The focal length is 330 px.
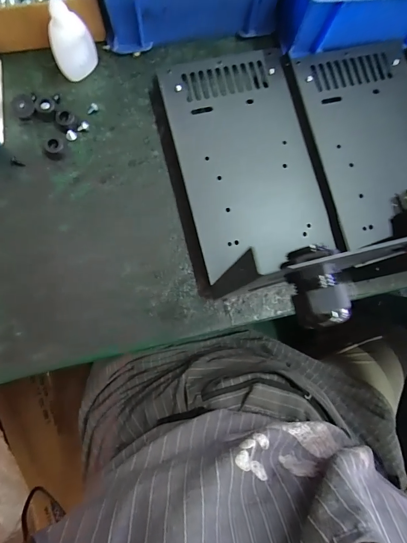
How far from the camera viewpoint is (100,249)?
0.36m

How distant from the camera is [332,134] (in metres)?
0.38

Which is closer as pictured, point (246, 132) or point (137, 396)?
point (246, 132)

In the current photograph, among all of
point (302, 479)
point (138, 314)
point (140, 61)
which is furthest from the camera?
point (140, 61)

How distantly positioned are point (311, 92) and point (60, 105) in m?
0.28

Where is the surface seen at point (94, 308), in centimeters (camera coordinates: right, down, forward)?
(-11.4, 3.8, 34.9)

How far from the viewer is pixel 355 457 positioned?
0.849 feet

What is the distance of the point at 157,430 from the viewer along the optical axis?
337 mm

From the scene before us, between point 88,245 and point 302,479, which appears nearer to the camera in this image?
point 302,479

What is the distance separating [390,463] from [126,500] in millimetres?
418

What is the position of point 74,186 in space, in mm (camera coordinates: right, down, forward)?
(-141, -93, 364)

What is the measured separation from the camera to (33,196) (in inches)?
14.14

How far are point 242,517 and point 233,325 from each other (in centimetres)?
17.9

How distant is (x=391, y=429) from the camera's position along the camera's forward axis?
1.654ft

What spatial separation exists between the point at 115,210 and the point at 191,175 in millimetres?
90

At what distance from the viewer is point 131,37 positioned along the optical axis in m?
0.37

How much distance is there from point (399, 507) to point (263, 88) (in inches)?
16.07

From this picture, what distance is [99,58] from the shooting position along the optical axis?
38.5cm

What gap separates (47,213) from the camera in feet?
1.18

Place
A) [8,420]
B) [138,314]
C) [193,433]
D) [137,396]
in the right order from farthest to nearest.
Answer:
[8,420], [137,396], [138,314], [193,433]

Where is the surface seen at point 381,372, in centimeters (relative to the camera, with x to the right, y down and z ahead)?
(30.7, 17.4, 57.6)

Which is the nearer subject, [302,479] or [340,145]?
[302,479]

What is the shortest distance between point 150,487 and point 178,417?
0.16 meters
